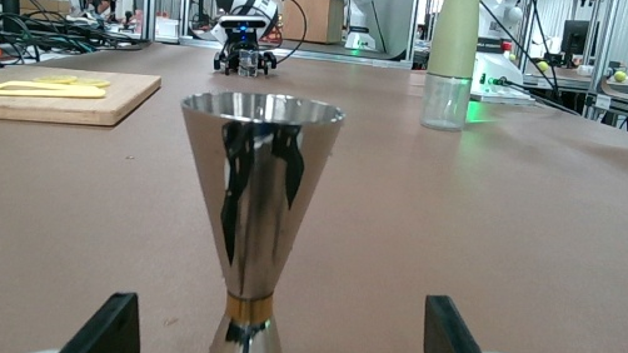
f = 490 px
How far does the jigger at <262, 147> sit to either side of the jaws in mm?
Left by 3 millimeters

According to the camera on the gripper, do we move up or down to point at the jigger at <262, 147>?
A. down B. up
B

